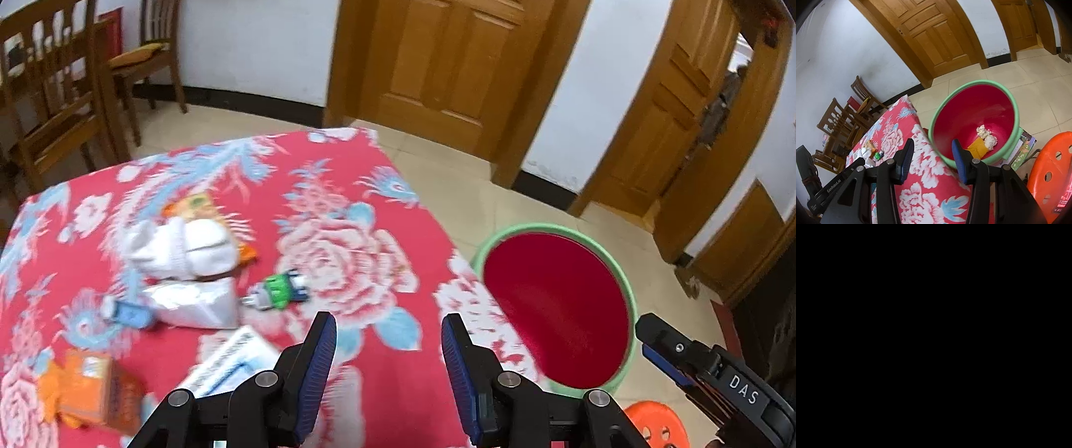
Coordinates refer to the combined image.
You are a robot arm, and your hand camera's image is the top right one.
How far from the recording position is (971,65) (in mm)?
1355

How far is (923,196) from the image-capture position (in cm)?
16.1

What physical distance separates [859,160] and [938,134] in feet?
0.75

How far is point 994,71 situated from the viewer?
1.04 metres

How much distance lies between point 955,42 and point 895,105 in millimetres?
1216

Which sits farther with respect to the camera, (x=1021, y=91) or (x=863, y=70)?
(x=863, y=70)

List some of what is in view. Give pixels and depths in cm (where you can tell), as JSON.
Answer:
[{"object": "orange stool", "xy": [1055, 163]}, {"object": "orange packet", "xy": [977, 147], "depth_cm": 38.6}, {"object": "phone", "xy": [1061, 203]}]

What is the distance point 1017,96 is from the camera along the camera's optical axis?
70.0cm

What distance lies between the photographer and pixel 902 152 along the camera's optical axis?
0.303 ft

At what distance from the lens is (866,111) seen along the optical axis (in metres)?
1.54

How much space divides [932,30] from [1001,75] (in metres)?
1.01

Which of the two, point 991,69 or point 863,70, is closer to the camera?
point 991,69

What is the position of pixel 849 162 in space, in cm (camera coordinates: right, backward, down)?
(-49.4, -42.9, 28.3)

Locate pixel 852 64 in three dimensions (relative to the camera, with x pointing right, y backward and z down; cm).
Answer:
(-143.7, -130.8, -87.6)

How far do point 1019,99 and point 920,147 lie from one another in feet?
2.98

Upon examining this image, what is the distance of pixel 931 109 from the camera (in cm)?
124.4

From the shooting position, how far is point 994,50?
0.94 metres

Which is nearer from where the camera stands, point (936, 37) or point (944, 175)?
point (944, 175)
